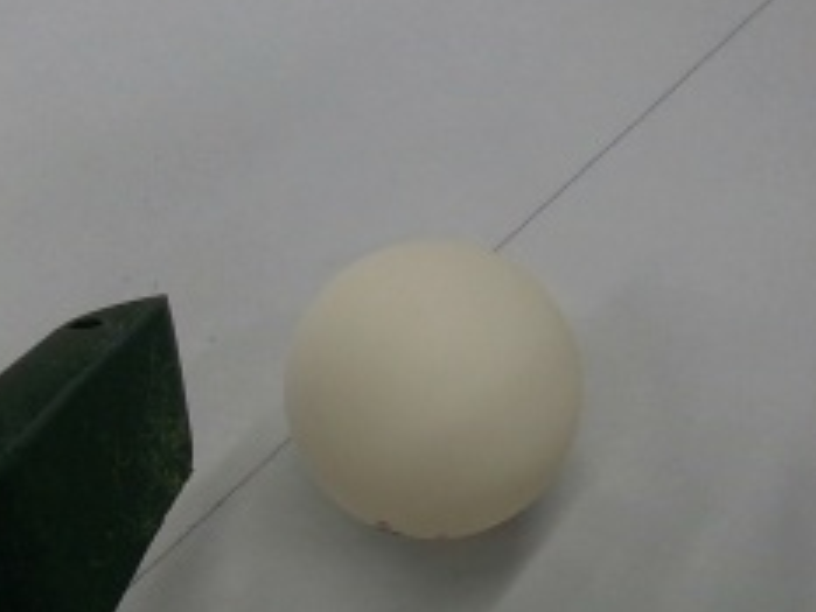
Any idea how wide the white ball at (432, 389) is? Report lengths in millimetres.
37 millimetres
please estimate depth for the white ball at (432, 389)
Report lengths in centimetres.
8.5 centimetres
